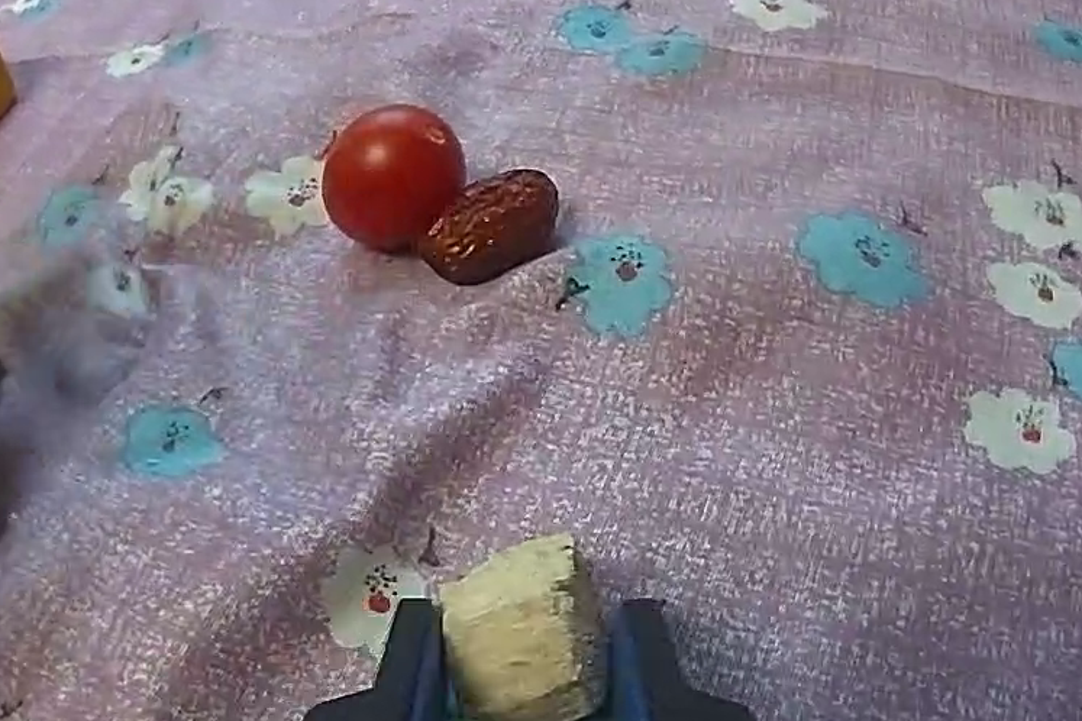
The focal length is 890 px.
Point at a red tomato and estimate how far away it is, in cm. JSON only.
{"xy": [391, 171], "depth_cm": 17.0}
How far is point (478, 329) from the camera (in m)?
0.167
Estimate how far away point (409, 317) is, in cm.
17.3
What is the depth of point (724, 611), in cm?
12.8
